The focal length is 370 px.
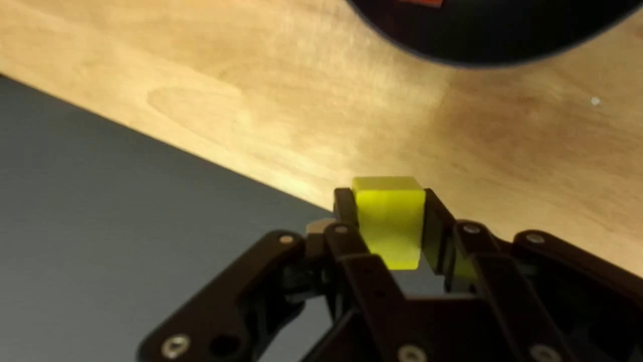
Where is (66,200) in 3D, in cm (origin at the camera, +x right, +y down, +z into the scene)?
(-27.6, 1.9, 39.6)

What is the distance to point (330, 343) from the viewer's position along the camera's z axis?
8.1 centimetres

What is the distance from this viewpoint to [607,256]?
0.266m

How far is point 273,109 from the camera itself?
0.290 meters

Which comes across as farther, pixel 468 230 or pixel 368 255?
pixel 468 230

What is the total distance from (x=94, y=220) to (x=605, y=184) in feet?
1.508

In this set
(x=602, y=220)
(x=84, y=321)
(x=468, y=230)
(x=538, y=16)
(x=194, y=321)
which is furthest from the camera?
(x=84, y=321)

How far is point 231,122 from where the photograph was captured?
1.000 ft

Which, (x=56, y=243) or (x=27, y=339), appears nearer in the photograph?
(x=27, y=339)

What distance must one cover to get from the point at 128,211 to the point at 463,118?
0.333 m

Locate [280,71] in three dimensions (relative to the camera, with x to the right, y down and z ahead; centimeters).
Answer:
(-3.2, -8.4, 27.6)

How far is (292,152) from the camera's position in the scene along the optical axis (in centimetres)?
30.0

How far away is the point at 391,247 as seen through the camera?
15.7 cm

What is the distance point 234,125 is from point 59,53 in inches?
6.76

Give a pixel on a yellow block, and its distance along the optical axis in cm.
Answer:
(391, 228), 15.5 cm

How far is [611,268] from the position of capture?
0.347 ft

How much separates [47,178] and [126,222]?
98 mm

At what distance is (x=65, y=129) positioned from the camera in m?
0.359
